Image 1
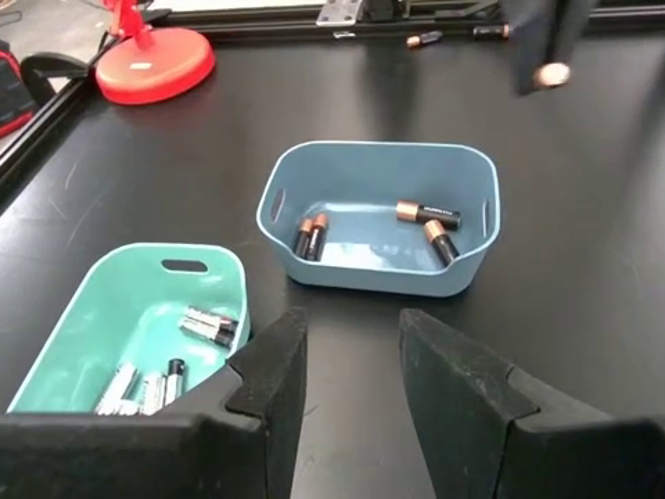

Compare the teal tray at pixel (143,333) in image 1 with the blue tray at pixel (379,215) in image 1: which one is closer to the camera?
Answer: teal tray
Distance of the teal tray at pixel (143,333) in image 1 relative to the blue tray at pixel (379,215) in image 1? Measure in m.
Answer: 0.200
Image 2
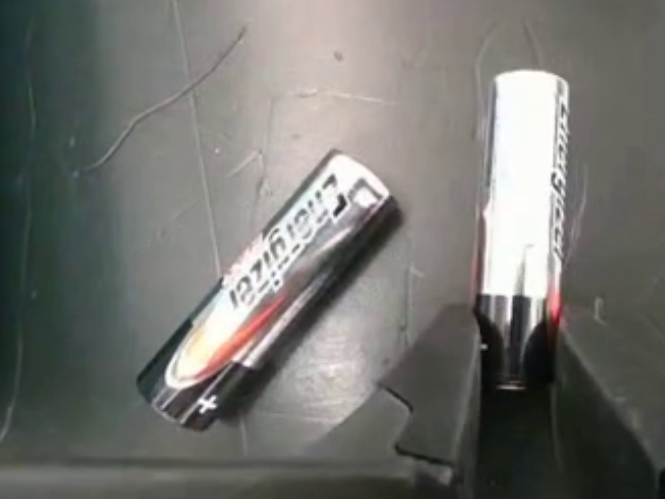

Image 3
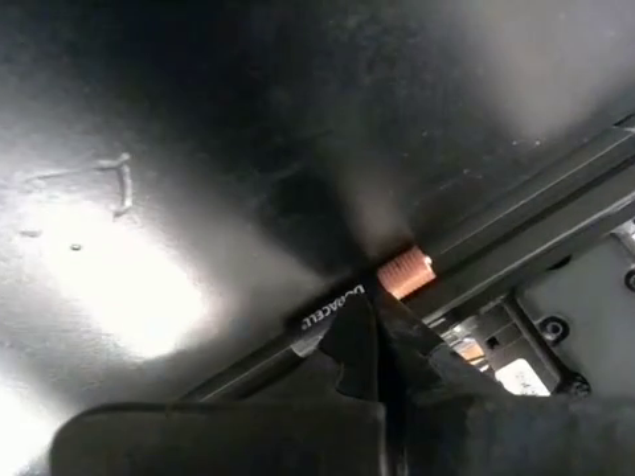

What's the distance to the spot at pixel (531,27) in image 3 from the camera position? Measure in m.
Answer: 0.066
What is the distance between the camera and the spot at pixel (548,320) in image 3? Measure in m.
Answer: 0.100
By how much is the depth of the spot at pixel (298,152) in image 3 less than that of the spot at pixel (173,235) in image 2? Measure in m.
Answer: 0.052
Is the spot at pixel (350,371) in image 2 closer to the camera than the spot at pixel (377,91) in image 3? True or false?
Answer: False
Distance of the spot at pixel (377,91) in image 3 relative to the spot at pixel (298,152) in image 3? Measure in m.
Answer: 0.014
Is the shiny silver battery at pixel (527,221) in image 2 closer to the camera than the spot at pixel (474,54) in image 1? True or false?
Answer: True
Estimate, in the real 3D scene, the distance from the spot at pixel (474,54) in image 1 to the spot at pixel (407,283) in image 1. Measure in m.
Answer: 0.371
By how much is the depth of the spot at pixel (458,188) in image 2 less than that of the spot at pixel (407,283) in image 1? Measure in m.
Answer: 0.197
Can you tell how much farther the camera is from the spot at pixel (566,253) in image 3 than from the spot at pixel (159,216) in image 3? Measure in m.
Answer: 0.040
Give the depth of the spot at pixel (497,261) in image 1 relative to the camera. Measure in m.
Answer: 0.338
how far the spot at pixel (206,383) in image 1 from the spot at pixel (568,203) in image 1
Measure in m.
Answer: 0.374
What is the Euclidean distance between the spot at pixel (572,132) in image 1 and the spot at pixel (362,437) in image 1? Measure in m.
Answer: 0.348
